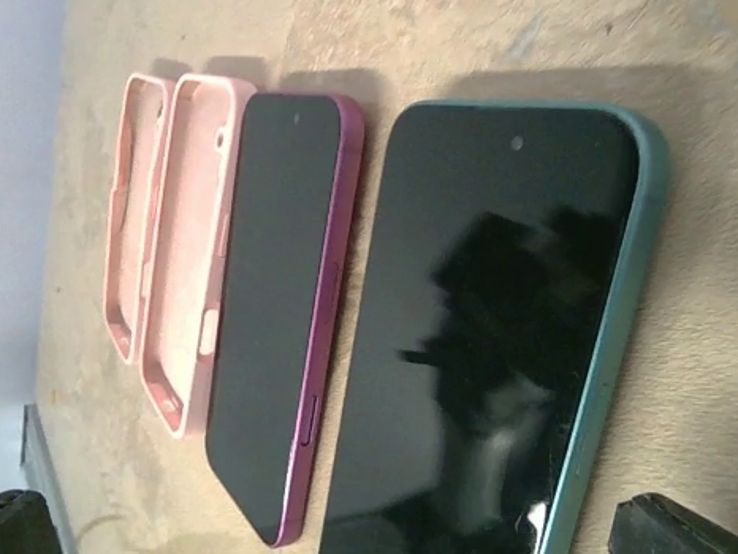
Is a purple phone visible? -> Yes.
Tell me how far into the scene the spot at pixel (483,462) sits, measured from the camera. -> 125 mm.
Find the distance between the cases @ (194,238) and the camera. -> 280 mm.
please estimate depth for the teal phone @ (486,394) -> 125 mm.
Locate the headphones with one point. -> I can't see the headphones here.
